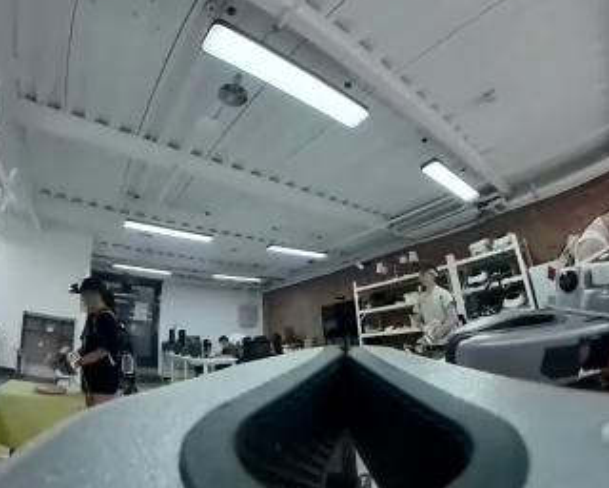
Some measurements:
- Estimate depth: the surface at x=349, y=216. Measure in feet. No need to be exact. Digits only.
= 13
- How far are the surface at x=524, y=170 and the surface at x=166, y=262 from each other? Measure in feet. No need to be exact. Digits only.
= 19
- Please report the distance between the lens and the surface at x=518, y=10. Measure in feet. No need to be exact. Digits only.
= 4
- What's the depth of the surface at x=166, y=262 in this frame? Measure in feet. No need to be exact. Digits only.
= 16
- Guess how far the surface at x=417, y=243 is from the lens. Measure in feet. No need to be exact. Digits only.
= 15
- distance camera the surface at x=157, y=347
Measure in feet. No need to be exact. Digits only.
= 16
